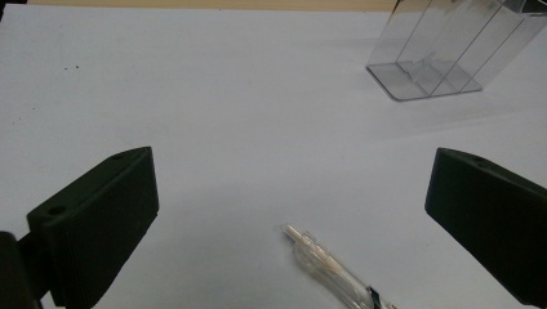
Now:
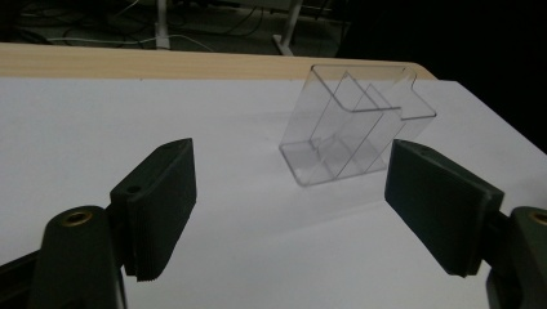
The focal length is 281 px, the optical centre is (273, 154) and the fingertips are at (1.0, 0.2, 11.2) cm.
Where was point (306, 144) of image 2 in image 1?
[394, 66]
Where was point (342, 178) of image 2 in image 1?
[437, 96]
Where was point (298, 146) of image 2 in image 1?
[386, 67]
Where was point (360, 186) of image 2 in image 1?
[456, 104]
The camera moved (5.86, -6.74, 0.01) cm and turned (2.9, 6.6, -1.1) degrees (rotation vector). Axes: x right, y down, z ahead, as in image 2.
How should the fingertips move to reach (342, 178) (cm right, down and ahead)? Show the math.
Same point in image 1: (437, 96)
Lens distortion: small
Corrected for the turn = (437, 96) rotated by (-2.9, -6.6, 1.1) degrees = (396, 116)
Shift in y = 116 − 178 = -62 px
Pixels from centre = 116 − 154 = -38 px
Depth = (focal length × move down − pixels from centre × move ahead) / shift = (281 × (-6.74) − (-38) × 0.01) / (-62) = (-1893.94 − (-0.38)) / (-62) = -1893.56 / (-62) = 30.5 cm
Right of the camera = (x − centre x) × depth / focal length = (342 − 273) × 30.5 / 281 = 7.5 cm
Down from the camera = (y − centre y) × depth / focal length = (178 − 154) × 30.5 / 281 = 2.6 cm
From the fingertips = (right, down, depth) − fingertips = (7.5, 2.6, 30.5) − (1.0, 0.2, 11.2) = (6.5, 2.4, 19.3) cm
Between the fingers? no
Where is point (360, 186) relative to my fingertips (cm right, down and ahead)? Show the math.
Same point in image 1: (456, 104)
Lens distortion: small
Corrected for the turn = (456, 104) rotated by (-2.9, -6.6, 1.1) degrees = (413, 124)
Shift in y = 124 − 186 = -62 px
Pixels from centre = 124 − 154 = -30 px
Depth = (focal length × move down − pixels from centre × move ahead) / shift = (281 × (-6.74) − (-30) × 0.01) / (-62) = (-1893.94 − (-0.3)) / (-62) = -1893.64 / (-62) = 30.5 cm
Right of the camera = (x − centre x) × depth / focal length = (360 − 273) × 30.5 / 281 = 9.4 cm
Down from the camera = (y − centre y) × depth / focal length = (186 − 154) × 30.5 / 281 = 3.5 cm
From the fingertips = (right, down, depth) − fingertips = (9.4, 3.5, 30.5) − (1.0, 0.2, 11.2) = (8.4, 3.3, 19.3) cm
Between the fingers? no
